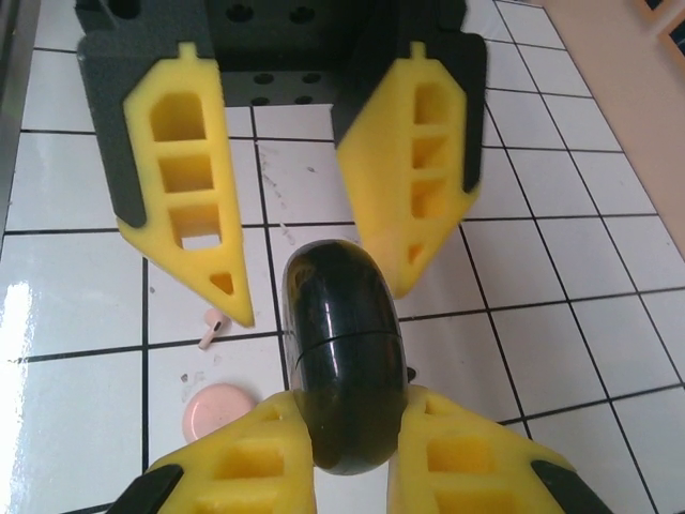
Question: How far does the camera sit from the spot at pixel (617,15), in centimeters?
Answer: around 57.8 cm

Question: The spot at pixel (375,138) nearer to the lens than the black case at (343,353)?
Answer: no

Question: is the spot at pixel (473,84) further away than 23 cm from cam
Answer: no

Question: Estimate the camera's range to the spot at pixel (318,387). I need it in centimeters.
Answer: around 7.4 cm

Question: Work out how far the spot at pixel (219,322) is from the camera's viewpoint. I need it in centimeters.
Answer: around 32.3 cm

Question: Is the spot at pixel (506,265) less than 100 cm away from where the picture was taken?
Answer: yes

